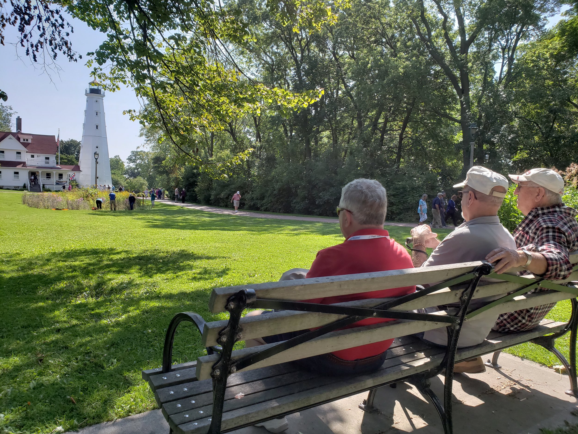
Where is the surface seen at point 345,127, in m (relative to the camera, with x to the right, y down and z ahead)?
(5.01, -7.89, 34.53)

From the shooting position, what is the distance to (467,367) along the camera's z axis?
125 inches

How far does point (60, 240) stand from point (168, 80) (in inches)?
220

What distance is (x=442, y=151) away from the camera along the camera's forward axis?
30.6m

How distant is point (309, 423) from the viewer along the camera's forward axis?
266cm

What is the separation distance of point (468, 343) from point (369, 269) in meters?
1.12

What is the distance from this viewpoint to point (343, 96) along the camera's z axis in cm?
3341

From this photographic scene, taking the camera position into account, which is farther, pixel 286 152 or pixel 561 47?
pixel 286 152

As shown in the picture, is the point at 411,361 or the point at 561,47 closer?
the point at 411,361

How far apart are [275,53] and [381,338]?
116 ft

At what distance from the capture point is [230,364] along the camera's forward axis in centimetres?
169

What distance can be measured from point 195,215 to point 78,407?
77.0ft

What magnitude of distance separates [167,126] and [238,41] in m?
2.47

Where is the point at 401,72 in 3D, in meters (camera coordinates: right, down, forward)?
(7.24, -9.26, 25.14)

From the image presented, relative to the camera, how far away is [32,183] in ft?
191

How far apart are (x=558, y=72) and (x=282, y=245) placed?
24.6 m

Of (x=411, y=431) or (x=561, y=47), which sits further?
(x=561, y=47)

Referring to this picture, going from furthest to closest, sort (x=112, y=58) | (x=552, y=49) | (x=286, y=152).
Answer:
(x=286, y=152)
(x=552, y=49)
(x=112, y=58)

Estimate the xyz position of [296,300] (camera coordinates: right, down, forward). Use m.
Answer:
(0.03, 0.36, 1.67)

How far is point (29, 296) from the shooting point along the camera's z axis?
549cm

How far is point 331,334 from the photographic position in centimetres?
191

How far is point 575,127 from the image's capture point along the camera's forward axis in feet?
81.8

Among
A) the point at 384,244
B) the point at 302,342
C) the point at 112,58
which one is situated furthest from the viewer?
the point at 112,58
